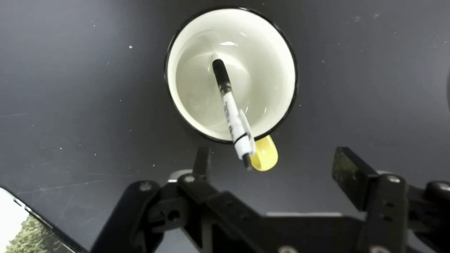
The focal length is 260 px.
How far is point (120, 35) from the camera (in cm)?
24.3
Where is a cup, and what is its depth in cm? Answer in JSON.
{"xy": [230, 32], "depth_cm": 19.6}
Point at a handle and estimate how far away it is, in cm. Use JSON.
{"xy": [264, 159], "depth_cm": 19.8}
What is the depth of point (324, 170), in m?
0.287
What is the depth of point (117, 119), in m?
0.241
